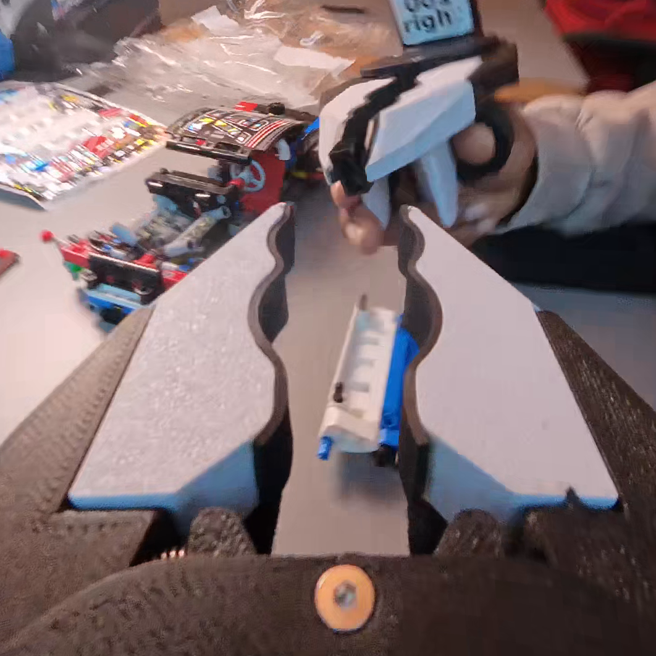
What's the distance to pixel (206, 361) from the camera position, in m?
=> About 0.086 metres.
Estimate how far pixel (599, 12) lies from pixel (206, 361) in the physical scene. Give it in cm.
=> About 138.6 centimetres.
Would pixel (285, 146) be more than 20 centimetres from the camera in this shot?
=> Yep.
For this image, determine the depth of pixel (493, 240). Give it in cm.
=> About 32.4 centimetres.
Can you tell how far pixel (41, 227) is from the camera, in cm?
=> About 34.2 centimetres.
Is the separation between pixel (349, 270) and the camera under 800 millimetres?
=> Yep.
